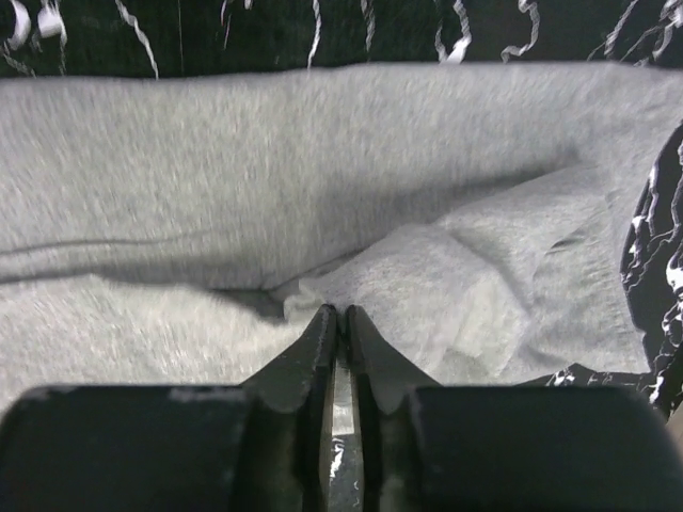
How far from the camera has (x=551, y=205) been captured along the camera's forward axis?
222mm

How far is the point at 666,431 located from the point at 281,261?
0.20m

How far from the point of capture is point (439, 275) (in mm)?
185

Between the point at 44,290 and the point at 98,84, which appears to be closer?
the point at 98,84

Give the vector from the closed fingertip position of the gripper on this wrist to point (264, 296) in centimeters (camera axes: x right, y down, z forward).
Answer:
(-4.2, 0.0, 7.8)

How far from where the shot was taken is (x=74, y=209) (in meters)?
0.19

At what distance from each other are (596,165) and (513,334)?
0.352 feet

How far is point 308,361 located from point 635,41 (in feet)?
0.83

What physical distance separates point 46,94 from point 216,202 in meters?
0.08

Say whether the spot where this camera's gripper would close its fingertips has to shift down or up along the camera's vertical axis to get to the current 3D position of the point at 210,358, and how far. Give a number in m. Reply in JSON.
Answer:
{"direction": "down", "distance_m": 0.036}

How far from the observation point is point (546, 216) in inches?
8.76

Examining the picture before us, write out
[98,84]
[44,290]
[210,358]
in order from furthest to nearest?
[210,358], [44,290], [98,84]

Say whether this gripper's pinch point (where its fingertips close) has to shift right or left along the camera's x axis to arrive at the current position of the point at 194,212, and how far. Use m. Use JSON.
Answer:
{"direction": "left", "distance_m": 0.071}

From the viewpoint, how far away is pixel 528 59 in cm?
21.6

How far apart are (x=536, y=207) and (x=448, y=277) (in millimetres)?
73

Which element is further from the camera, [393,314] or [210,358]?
[210,358]

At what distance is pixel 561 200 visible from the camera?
22.4cm

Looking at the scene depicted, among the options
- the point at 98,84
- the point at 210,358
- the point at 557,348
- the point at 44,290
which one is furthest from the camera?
the point at 557,348

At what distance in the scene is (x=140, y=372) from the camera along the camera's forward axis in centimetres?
22.7

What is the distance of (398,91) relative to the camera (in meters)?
0.20

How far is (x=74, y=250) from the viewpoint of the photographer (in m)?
0.20

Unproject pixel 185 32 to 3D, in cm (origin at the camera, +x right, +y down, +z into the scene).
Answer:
(-6.9, -9.7, 17.7)

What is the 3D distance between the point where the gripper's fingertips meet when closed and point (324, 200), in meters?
0.09

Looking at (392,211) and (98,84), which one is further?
(392,211)

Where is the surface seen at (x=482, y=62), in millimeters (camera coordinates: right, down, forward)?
(70, -101, 211)

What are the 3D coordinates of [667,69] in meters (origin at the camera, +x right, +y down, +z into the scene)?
(0.184, -0.109, 0.237)

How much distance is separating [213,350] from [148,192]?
92mm
